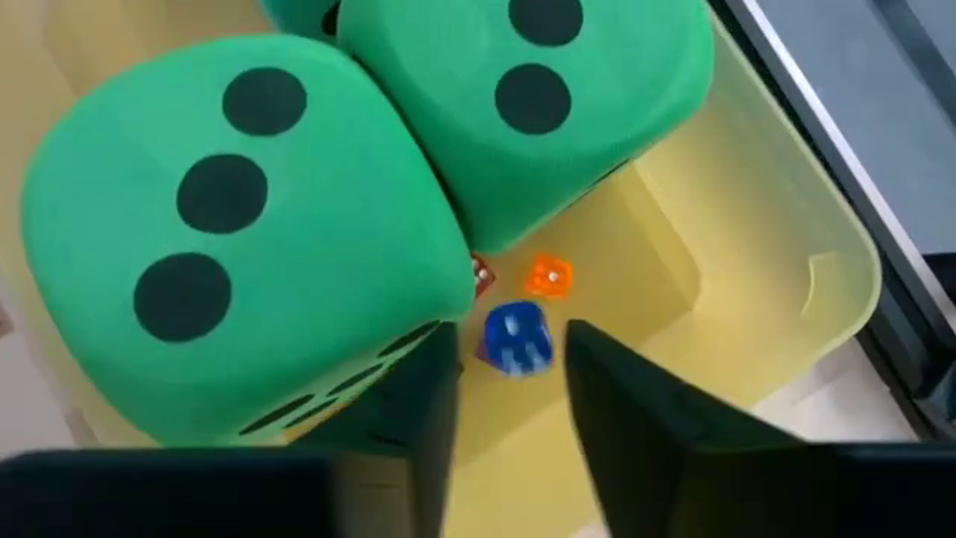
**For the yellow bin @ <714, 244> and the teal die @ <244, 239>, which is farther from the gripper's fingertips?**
The yellow bin.

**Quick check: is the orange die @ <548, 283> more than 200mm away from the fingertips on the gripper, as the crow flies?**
No.

